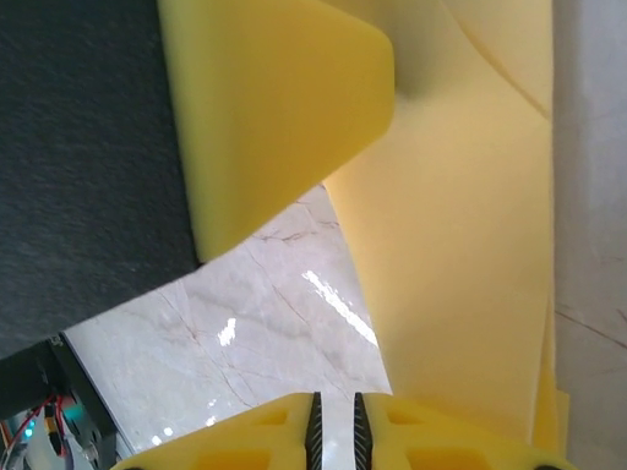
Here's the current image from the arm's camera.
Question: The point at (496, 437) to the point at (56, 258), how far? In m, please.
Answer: 0.063 metres

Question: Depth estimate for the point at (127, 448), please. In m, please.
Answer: 0.308 metres

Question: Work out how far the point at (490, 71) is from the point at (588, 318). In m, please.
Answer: 0.041 metres

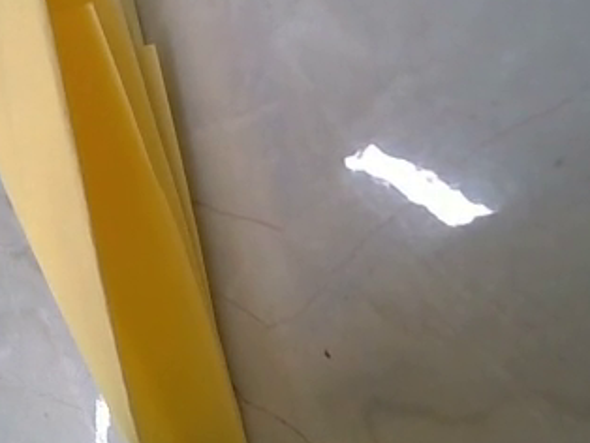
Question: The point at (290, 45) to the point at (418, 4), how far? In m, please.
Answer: 0.012 metres

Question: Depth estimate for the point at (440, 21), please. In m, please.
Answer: 0.055 metres

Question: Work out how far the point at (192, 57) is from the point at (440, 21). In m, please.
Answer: 0.027 metres

